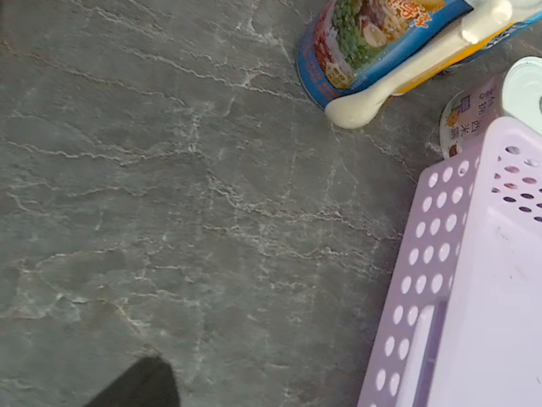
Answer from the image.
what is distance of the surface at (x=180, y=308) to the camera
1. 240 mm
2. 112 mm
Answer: 1
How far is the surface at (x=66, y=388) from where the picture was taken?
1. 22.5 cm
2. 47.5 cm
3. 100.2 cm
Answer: 1
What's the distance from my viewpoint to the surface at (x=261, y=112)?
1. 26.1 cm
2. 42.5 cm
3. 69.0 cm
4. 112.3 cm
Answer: 1
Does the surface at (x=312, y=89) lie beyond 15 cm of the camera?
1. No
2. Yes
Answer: 2
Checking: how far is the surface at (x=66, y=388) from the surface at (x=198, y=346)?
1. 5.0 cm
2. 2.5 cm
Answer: 1
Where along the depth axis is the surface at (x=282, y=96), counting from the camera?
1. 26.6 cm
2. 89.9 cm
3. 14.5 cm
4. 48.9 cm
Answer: 1
